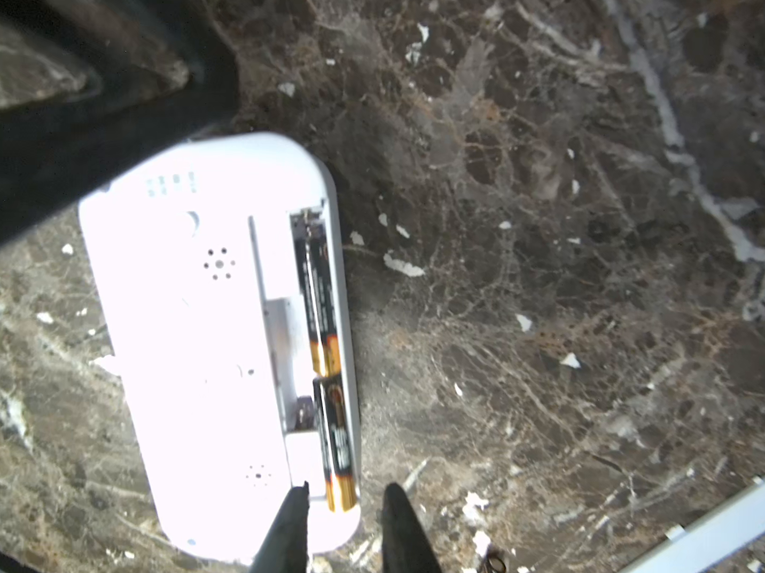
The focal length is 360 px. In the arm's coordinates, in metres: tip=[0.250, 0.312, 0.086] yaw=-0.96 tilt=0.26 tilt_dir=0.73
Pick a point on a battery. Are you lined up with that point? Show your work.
Battery: pixel (335, 446)
Spot straight below the gripper: (344, 444)
Error right in the picture ≈ -0.003 m
Error up in the picture ≈ 0.000 m
Picture right, in the arm's axes = (cos(yaw), sin(yaw)) = (cos(-0.96), sin(-0.96)) = (0.574, -0.819)
Picture up, in the arm's axes = (-sin(yaw), cos(yaw)) = (0.819, 0.574)
Move = error right × picture right + error up × picture up = -0.003 × (0.574, -0.819) + 0.000 × (0.819, 0.574) = (-0.002, 0.002) m
New position = tip + move = (0.250, 0.312) + (-0.002, 0.002) = (0.248, 0.314) m
Distance to move = √((-0.002)² + 0.002²) = 0.003 m
Lined up (within 0.02 m)? 0.003 < 0.02, so yes
